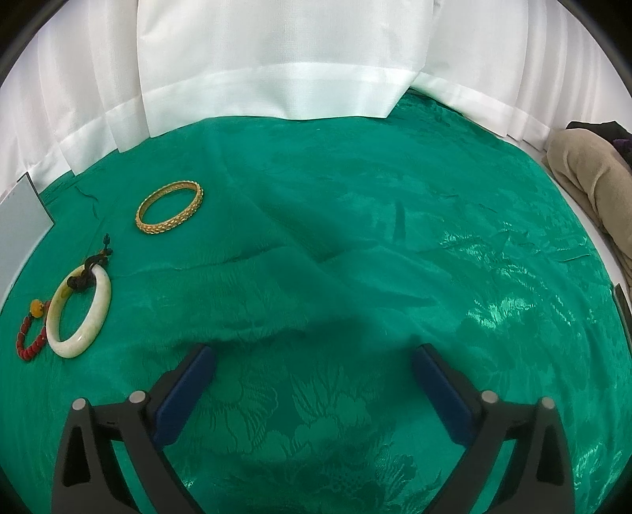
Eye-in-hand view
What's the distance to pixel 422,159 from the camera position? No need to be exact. about 223 mm
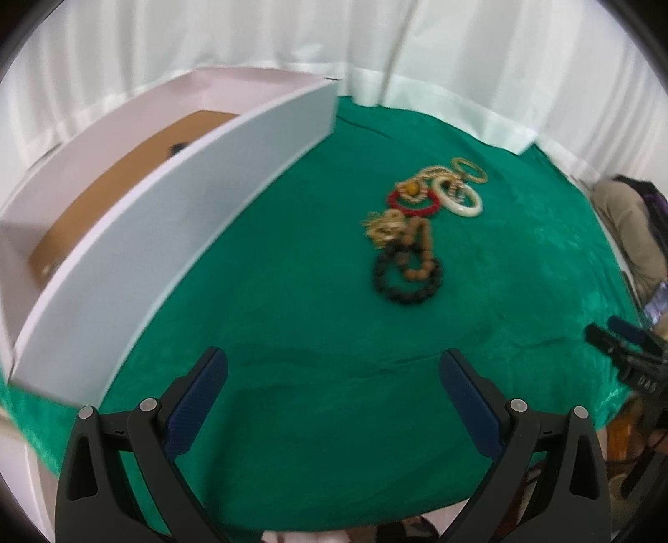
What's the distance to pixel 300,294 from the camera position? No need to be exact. about 213 mm
